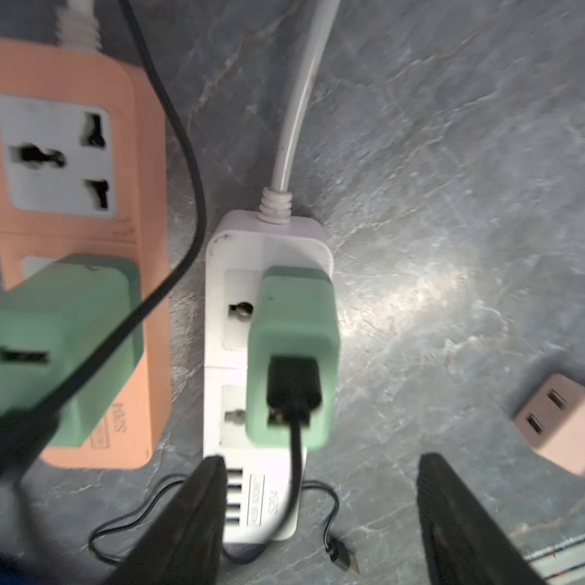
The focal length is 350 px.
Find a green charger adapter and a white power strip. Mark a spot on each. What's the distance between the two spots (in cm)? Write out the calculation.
Green charger adapter: at (295, 321), depth ≈ 9.9 cm
White power strip: at (250, 246), depth ≈ 13.0 cm
Offset across the image ≈ 2.9 cm
Depth offset = 13.0 - 9.9 = 3.1 cm
Straight-line distance = √(offset across the image² + depth offset²) = √(2.9² + 3.1²) = 4.2 cm
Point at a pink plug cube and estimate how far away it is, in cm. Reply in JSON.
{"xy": [575, 429], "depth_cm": 18.5}
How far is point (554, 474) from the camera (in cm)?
23.3
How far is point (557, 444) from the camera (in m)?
0.188
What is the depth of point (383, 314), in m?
0.179
